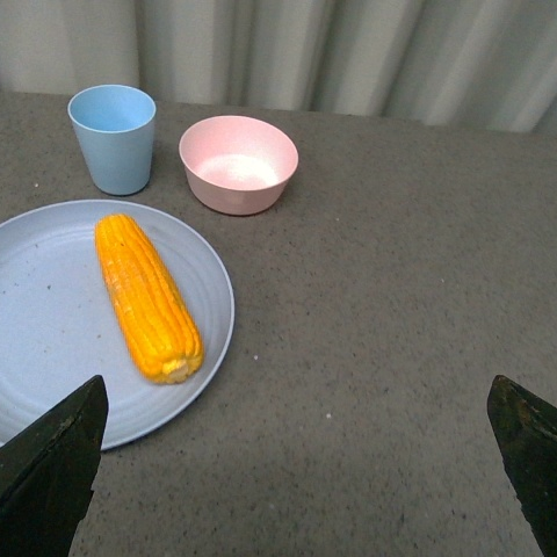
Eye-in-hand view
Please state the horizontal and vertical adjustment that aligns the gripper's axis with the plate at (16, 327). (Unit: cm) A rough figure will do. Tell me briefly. Shift 19 cm to the left and 13 cm down.
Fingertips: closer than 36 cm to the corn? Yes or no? yes
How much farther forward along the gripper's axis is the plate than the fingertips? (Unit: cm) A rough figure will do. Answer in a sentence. The along-axis distance from the fingertips to the plate works out to 21 cm.
